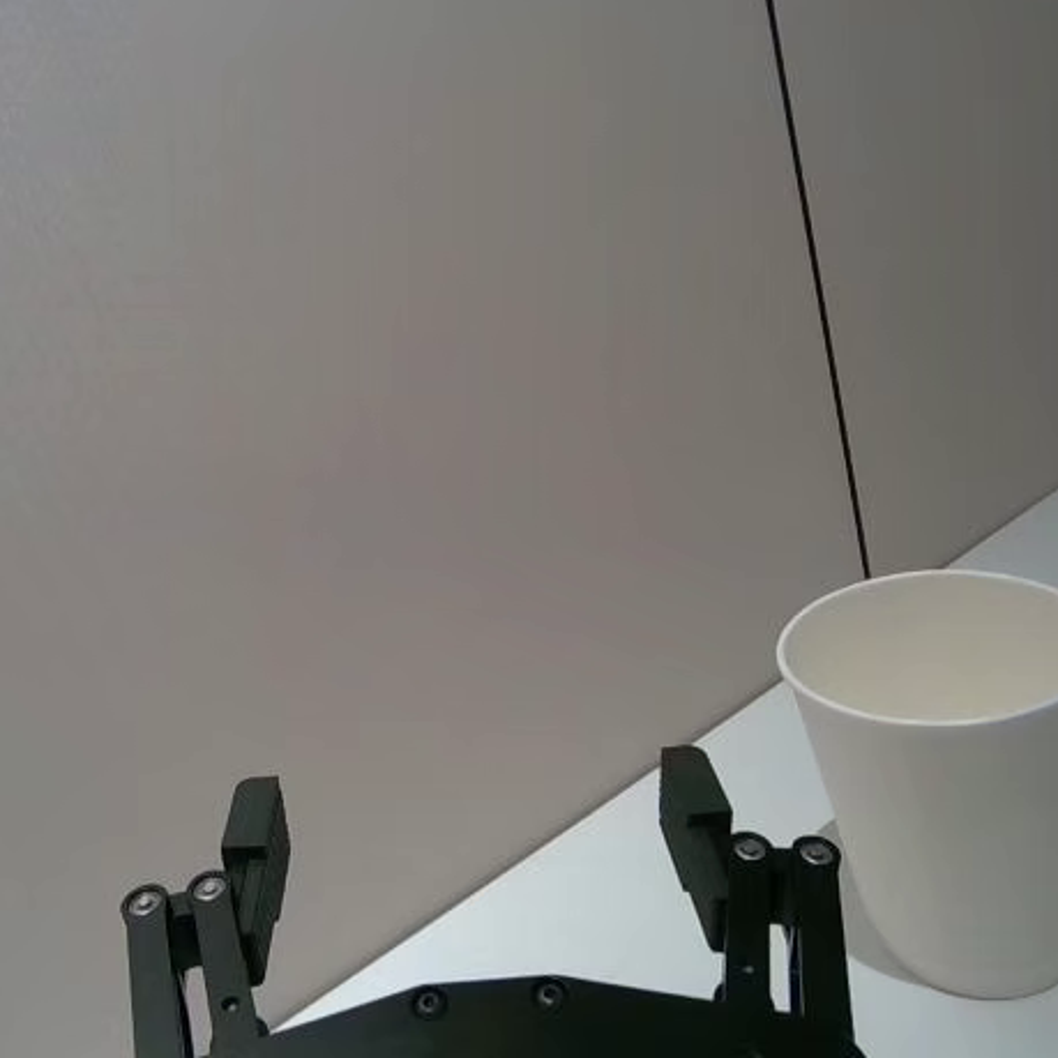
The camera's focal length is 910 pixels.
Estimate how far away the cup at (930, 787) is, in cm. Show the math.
Real span ≈ 13.1 cm
Opposite edges: (913, 972), (951, 570)
Span in pixels = sqrt((951 - 913)^2 + (972 - 570)^2) = 404 px
Distance = focal length * real span / span in pixels = 910 * 13.1 / 404 = 29.5 cm
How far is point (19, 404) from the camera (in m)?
0.287
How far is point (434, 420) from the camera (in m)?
0.359
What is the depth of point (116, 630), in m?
0.309
